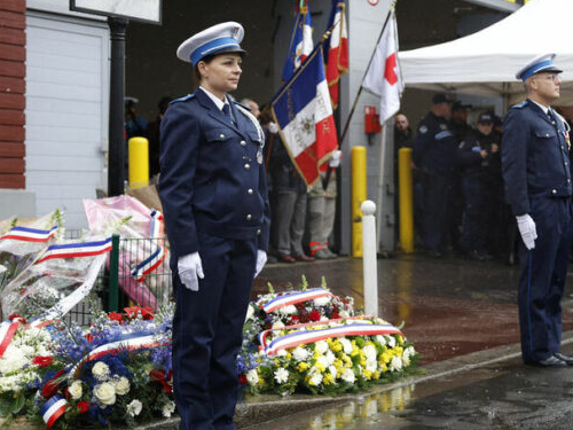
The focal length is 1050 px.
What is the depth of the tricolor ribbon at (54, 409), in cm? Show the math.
Opposite edges: (65, 399), (44, 424)
Physical size ≈ 16.7 cm
Size in pixels = √((65 − 44)² + (424 − 399)²) = 33 px
Depth = focal length × physical size / size in pixels = 1050 × 16.7 / 33 = 531.4 cm
